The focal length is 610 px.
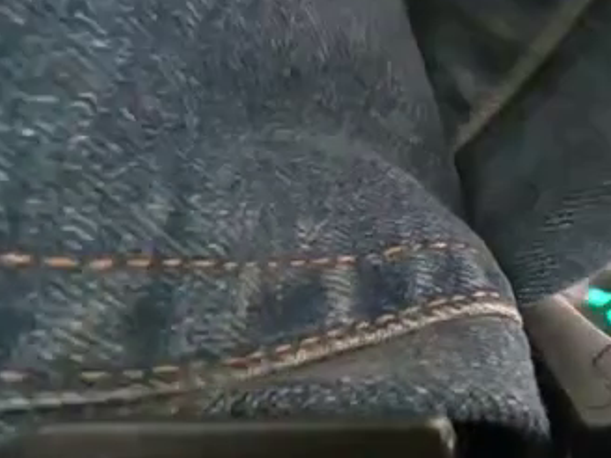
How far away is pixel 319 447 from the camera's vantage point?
3.5 centimetres

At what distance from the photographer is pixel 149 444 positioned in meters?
0.037

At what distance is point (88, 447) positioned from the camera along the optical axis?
0.038m

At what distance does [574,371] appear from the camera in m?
0.065

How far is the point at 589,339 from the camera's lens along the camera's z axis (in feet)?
0.234

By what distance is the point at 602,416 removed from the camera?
5.7 centimetres

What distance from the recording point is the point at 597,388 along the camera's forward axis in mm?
61
